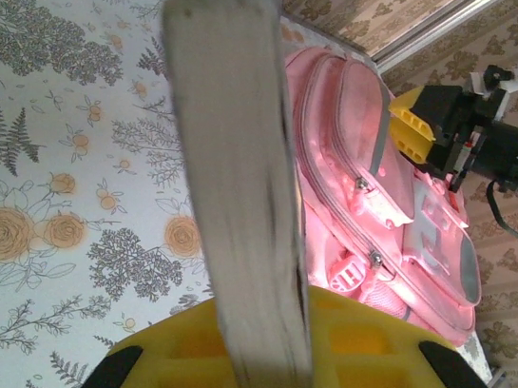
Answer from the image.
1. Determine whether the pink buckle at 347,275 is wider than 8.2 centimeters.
no
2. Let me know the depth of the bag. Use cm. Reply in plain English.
That's 39.4 centimeters.
